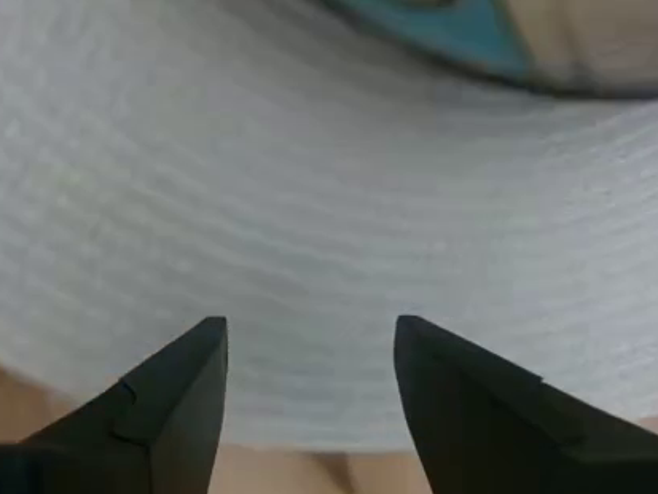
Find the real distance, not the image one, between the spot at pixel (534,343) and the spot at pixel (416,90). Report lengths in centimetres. 7.2 cm
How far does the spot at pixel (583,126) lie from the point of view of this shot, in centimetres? 12.7 cm
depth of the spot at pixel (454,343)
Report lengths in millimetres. 93 mm
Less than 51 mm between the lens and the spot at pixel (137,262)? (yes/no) no
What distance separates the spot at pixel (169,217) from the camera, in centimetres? 10.3 cm
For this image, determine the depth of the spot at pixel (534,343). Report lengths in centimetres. 13.9 cm
